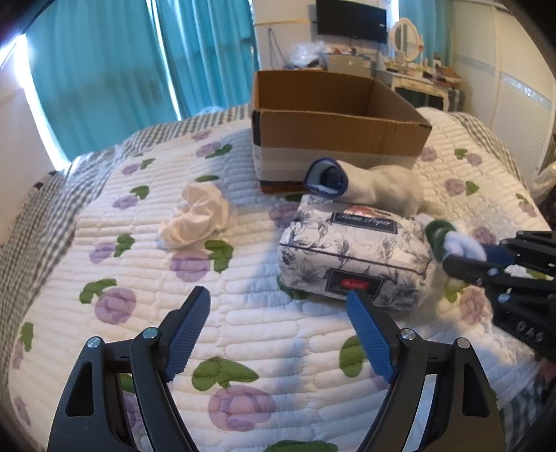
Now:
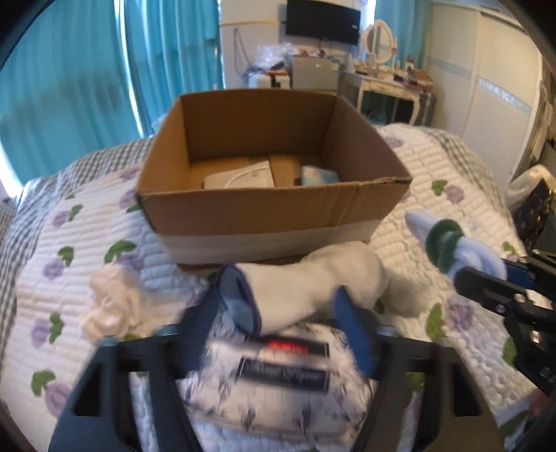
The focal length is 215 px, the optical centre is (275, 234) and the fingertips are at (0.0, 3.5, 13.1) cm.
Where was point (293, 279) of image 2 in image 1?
[362, 172]
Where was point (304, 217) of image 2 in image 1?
[363, 142]
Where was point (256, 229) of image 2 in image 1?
[332, 147]
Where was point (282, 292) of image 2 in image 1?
[358, 175]
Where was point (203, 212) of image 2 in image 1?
[300, 128]
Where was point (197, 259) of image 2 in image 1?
[282, 175]
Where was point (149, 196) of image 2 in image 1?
[265, 112]
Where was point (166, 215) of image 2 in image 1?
[273, 127]
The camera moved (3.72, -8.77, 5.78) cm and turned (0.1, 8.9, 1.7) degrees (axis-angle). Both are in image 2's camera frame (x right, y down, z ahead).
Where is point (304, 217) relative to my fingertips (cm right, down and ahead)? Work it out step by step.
Same point in image 1: (363, 142)
Lens distortion: too large to triangulate
Depth ≈ 15.5 cm
Right of the camera = (x - centre x) · depth / focal length = (304 - 275) · 15.5 / 215 = 2.1 cm
Down from the camera = (y - centre y) · depth / focal length = (217 - 234) · 15.5 / 215 = -1.2 cm
Offset = (right, down, depth) - fingertips = (2.1, -1.2, 15.5) - (0.0, 3.5, 13.1) = (2.1, -4.7, 2.4) cm
If I closed now, would that point be between the fingertips? no
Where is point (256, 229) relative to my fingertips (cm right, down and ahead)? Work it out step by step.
Same point in image 1: (332, 147)
Lens distortion: too large to triangulate
Depth ≈ 15.4 cm
Right of the camera = (x - centre x) · depth / focal length = (256 - 275) · 15.4 / 215 = -1.4 cm
Down from the camera = (y - centre y) · depth / focal length = (229 - 234) · 15.4 / 215 = -0.4 cm
Offset = (right, down, depth) - fingertips = (-1.4, -0.4, 15.4) - (0.0, 3.5, 13.1) = (-1.4, -3.9, 2.3) cm
If I closed now, would that point be between the fingertips? no
